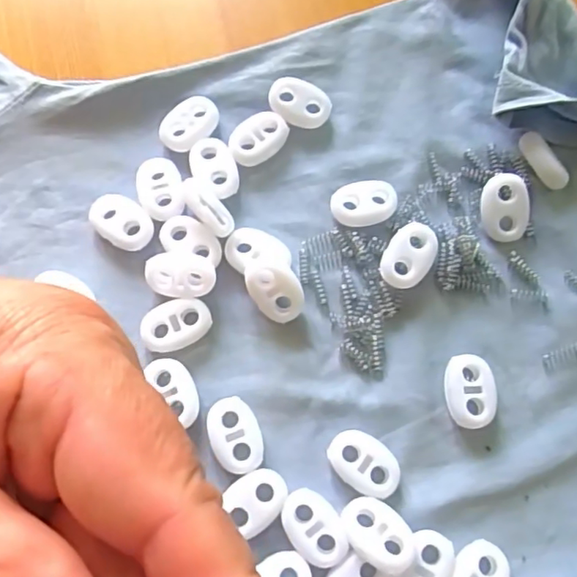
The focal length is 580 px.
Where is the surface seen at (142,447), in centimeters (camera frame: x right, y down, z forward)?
(-2.4, 2.6, 9.5)

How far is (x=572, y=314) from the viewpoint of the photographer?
0.187 meters

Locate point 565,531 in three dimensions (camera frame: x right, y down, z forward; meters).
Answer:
(0.083, 0.073, 0.173)

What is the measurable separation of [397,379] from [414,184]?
0.068 metres

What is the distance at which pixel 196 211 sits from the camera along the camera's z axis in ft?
0.625

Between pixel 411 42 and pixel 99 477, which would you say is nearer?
pixel 99 477

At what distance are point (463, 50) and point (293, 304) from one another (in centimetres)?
11.7

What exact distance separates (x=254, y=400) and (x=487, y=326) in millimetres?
79

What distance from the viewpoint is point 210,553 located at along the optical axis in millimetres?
92

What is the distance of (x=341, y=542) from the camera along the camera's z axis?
164mm

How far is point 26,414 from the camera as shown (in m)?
0.094

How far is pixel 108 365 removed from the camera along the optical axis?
0.329ft

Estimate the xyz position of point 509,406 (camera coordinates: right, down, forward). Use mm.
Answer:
(70, 37, 183)

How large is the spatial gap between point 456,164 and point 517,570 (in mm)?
130

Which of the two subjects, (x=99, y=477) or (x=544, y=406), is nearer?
(x=99, y=477)

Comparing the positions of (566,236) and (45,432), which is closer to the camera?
(45,432)

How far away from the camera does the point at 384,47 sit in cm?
21.4

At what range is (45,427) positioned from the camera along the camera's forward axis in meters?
0.094

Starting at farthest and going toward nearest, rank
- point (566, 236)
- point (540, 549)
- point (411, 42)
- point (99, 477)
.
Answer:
point (411, 42) > point (566, 236) > point (540, 549) > point (99, 477)

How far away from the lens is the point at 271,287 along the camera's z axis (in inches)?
7.12

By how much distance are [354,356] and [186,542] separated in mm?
101

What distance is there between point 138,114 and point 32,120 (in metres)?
0.036

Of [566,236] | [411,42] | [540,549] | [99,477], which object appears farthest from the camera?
[411,42]
